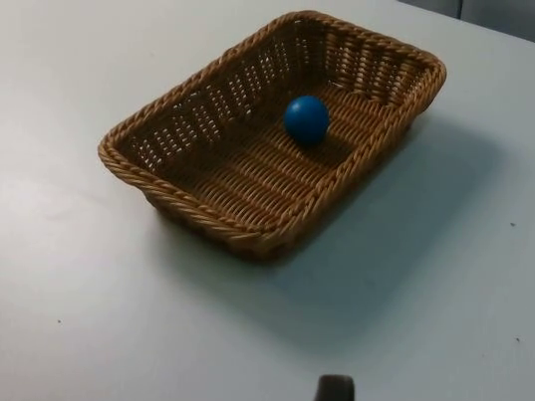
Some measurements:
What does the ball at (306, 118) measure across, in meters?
Maybe 0.04 m.
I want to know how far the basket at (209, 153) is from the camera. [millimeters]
It's about 581 mm away.
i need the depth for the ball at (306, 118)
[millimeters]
Close to 560 mm.
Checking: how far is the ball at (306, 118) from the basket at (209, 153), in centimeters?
approx 10 cm
